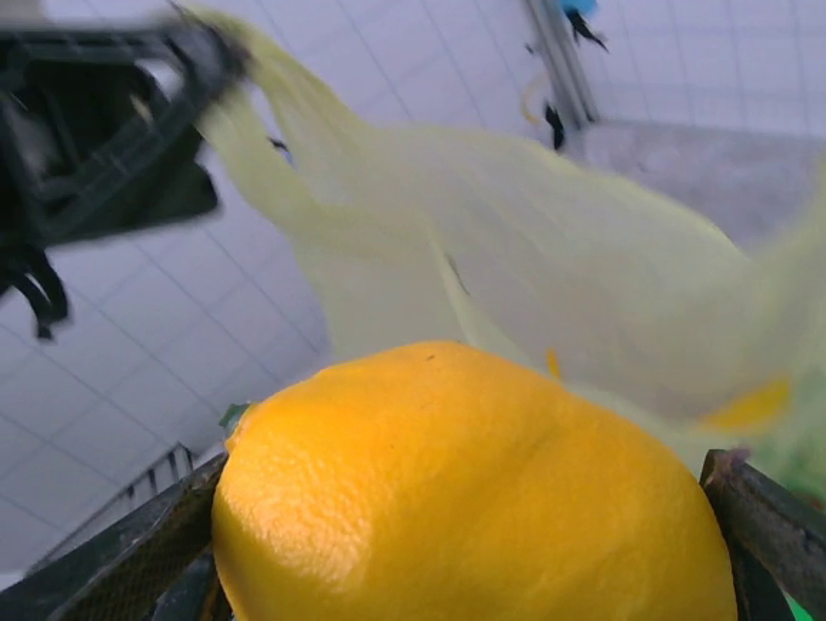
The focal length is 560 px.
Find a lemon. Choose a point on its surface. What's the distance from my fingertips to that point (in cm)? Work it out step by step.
Where the fingertips would meet: at (474, 482), depth ≈ 9.5 cm
Lemon: at (470, 492), depth ≈ 6.6 cm
Ahead = object depth − fingertip depth = 6.6 − 9.5 = -2.9 cm
Right of the fingertips ≈ -0.1 cm
Down from the fingertips ≈ -1.0 cm
Straight-line distance = √(ahead² + right² + down²) = √((-2.9)² + (-0.1)² + (-1.0)²) = 3.1 cm
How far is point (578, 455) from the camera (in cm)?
7.2
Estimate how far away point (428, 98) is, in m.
0.742
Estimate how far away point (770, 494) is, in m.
0.079
